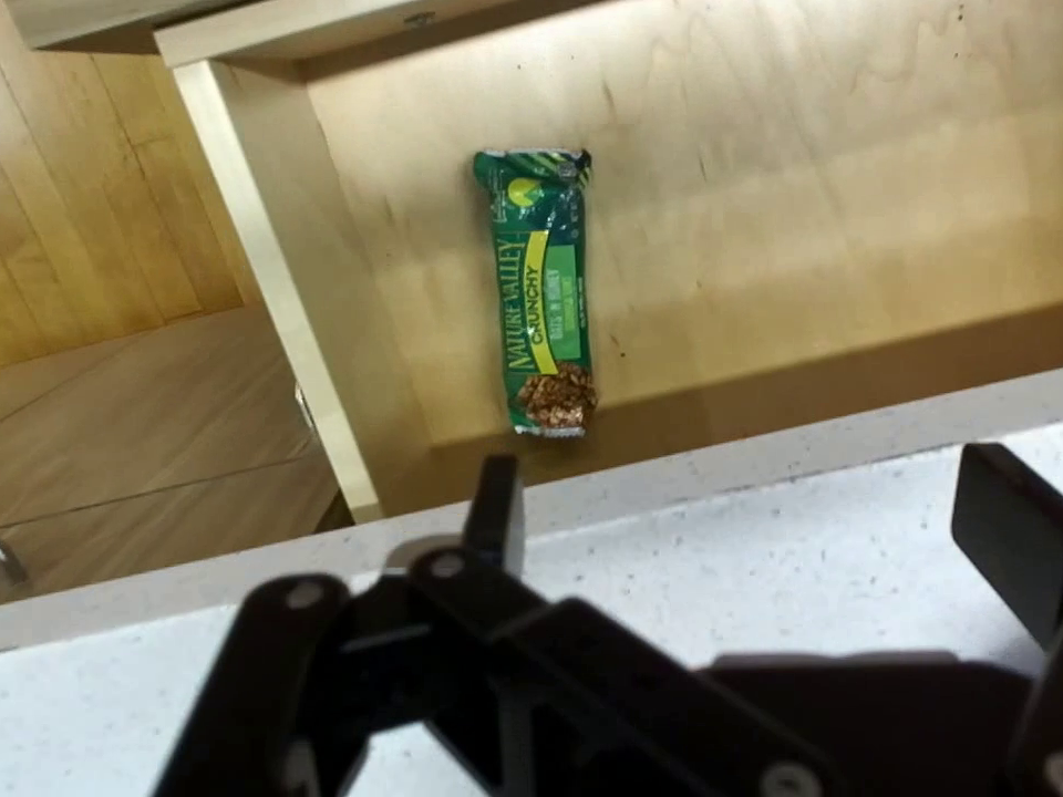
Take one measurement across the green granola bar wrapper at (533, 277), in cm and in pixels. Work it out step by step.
Physical span ~ 13.0 cm
Edges: (530, 149), (538, 435)
Span in pixels = sqrt((538 - 530)**2 + (435 - 149)**2) = 286 px
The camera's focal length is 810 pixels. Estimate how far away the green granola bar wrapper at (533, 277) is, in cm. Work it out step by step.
Distance from the camera = focal length * physical span / span in pixels = 810 * 13.0 / 286 = 36.8 cm
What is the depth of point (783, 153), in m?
0.36
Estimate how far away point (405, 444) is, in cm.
36.9
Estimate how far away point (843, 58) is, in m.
0.35
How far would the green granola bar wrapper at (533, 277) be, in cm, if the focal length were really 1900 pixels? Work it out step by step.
Distance from the camera = focal length * physical span / span in pixels = 1900 * 13.0 / 286 = 86.4 cm
